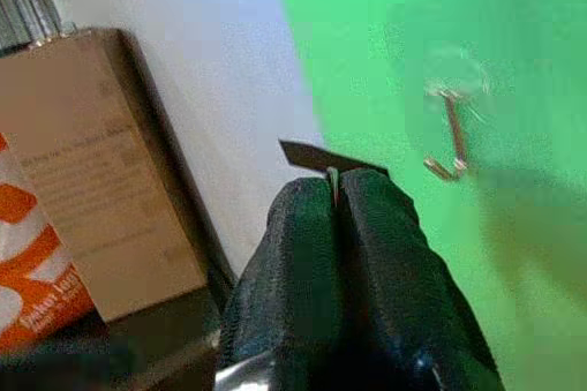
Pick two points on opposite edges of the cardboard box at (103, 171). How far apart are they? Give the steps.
True span ≈ 18.2 cm
Edge pixels: (38, 197), (161, 149)
Span in the image = √((161 − 38)² + (197 − 149)²) = 132 px
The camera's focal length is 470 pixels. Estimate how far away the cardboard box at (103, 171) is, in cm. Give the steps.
Distance = focal length × true span ÷ span in the image = 470 × 18.2 ÷ 132 = 64.8 cm
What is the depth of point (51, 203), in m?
0.66
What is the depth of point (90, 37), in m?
0.60
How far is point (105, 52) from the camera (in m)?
0.60
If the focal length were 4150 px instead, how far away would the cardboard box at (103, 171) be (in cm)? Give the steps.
Distance = focal length × true span ÷ span in the image = 4150 × 18.2 ÷ 132 = 572.2 cm
